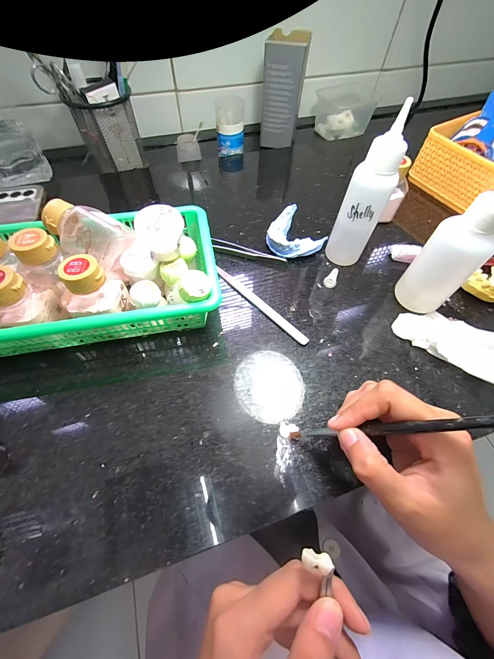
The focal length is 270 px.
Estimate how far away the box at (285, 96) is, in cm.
43.6
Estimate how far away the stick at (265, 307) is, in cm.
28.6
